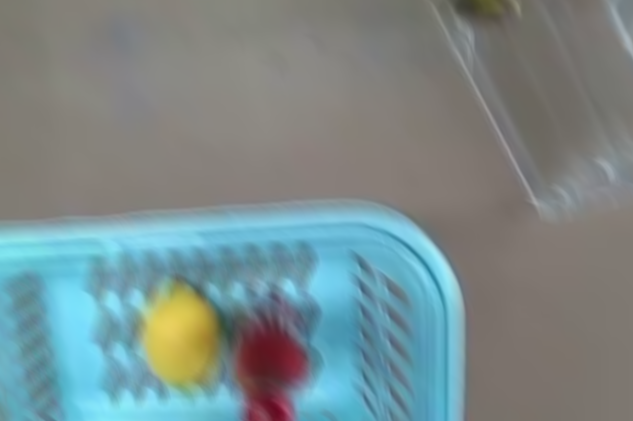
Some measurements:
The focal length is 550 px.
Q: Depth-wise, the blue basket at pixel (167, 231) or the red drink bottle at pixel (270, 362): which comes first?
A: The blue basket.
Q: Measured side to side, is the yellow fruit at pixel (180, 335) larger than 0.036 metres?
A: Yes.
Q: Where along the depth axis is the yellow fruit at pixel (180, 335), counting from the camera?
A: About 0.423 metres.
